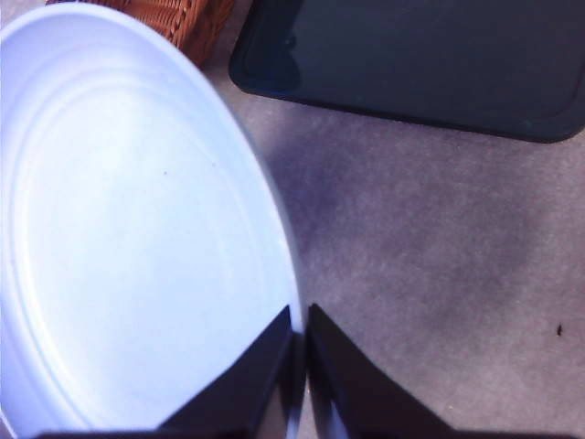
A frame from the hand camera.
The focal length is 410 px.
farther from camera (the spot at (198, 338) vs the spot at (412, 188)): the spot at (412, 188)
shallower of the spot at (349, 423) and the spot at (478, 55): the spot at (349, 423)
depth of the spot at (314, 190): 298 millimeters
larger camera distance the spot at (231, 236) or the spot at (442, 240): the spot at (442, 240)
